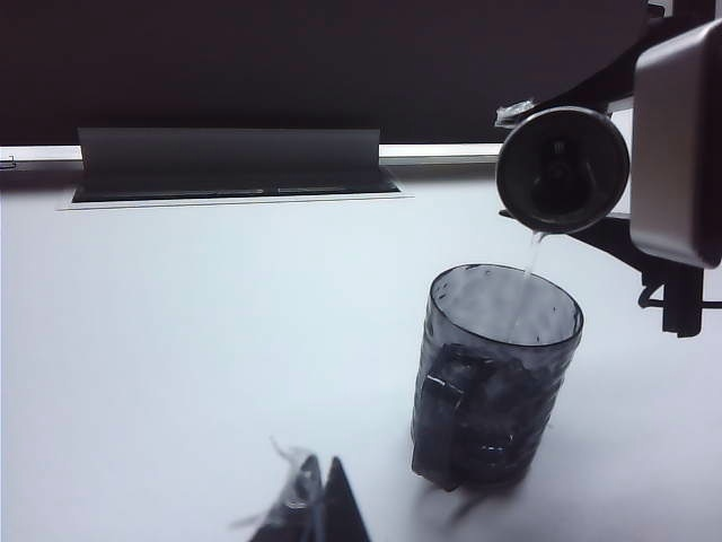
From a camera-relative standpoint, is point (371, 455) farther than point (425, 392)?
Yes

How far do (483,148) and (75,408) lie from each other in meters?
0.685

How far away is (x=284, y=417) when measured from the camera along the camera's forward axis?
0.307 meters

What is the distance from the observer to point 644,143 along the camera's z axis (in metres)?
0.168

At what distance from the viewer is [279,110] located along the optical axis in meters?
0.659

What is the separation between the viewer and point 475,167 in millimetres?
763

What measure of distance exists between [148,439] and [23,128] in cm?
48.1

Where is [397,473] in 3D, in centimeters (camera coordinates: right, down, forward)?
(1.5, 10.9, 27.8)

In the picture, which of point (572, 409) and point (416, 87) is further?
point (416, 87)

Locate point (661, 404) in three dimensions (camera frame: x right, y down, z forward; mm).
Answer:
(194, 88, 344)

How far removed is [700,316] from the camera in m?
0.237

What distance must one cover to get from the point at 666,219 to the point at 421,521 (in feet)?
0.593

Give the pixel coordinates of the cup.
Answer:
(496, 378)

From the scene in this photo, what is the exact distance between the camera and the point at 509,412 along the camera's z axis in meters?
0.246

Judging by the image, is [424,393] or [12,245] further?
[12,245]

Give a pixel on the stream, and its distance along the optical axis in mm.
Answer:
(533, 258), 516 mm

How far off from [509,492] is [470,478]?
0.024 metres

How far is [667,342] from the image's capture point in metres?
0.406

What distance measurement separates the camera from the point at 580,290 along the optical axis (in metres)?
0.468
